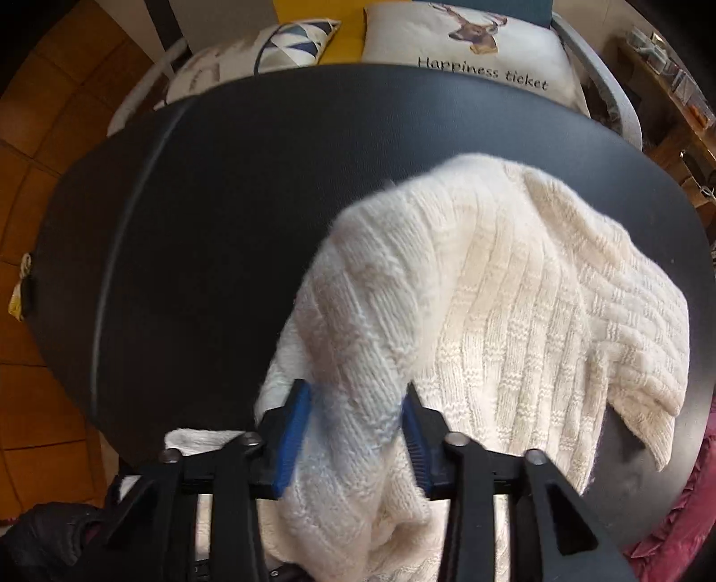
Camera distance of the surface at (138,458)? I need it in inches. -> 8.3 in
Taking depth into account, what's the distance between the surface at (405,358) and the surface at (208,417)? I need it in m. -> 0.193 m
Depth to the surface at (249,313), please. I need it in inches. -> 8.2 in
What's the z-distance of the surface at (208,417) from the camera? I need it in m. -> 0.203 m
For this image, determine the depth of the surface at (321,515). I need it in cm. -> 8.3 cm
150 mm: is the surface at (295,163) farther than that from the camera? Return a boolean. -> true
